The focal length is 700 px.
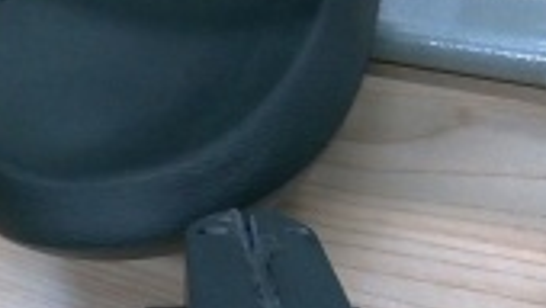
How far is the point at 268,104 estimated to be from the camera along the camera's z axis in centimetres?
11.3

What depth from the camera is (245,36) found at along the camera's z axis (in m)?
0.137

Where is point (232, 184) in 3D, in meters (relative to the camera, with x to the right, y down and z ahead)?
(-0.006, 0.005, 0.107)

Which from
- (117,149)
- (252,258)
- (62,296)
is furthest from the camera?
(62,296)

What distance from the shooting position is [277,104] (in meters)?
0.113

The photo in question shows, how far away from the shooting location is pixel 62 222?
4.00 inches

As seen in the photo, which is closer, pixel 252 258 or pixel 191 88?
pixel 252 258

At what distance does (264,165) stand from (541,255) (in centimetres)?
6.9

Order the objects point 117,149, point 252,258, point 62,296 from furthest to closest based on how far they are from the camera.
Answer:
point 62,296, point 117,149, point 252,258

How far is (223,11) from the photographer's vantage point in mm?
148

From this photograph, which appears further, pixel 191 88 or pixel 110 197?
pixel 191 88

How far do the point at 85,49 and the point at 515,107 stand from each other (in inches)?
3.91

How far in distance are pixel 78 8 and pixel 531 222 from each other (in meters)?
0.111

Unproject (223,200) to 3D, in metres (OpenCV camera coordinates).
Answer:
(-0.008, 0.007, 0.106)

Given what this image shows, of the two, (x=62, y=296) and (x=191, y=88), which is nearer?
(x=191, y=88)

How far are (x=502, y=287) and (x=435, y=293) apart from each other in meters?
0.013

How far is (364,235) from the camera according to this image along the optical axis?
0.509ft

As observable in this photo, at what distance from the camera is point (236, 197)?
0.108 metres

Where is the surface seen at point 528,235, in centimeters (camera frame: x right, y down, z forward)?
(5.2, 1.7, 15.0)

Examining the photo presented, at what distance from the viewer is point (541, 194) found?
15.6 cm

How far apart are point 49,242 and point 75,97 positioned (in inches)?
1.62

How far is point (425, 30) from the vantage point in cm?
18.4

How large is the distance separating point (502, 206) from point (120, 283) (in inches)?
3.37
